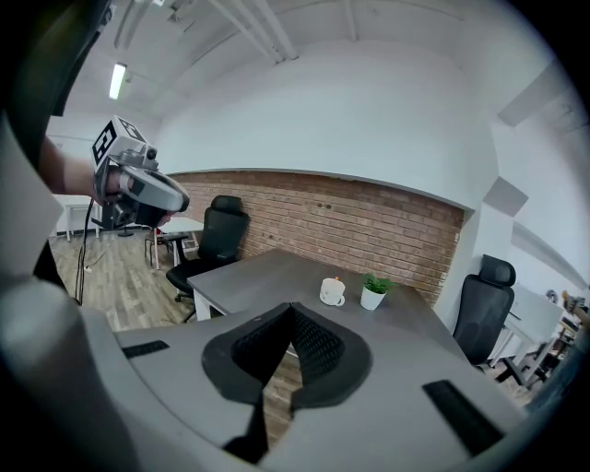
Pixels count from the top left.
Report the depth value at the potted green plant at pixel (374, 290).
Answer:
21.7 inches
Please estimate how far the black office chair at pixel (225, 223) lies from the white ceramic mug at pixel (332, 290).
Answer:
47.4 inches
